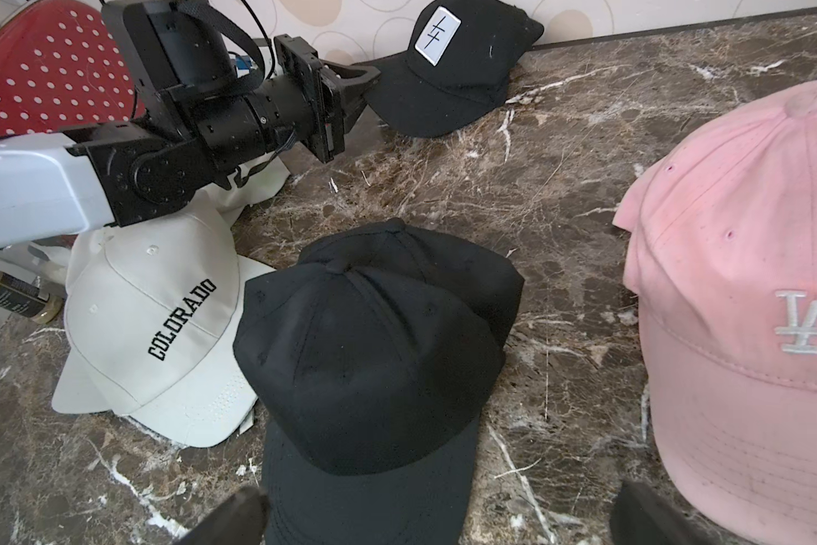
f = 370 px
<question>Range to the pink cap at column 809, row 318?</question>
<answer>About 190 mm.</answer>
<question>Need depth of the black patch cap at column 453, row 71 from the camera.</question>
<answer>About 403 mm.</answer>
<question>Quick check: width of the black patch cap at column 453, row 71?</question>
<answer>About 126 mm.</answer>
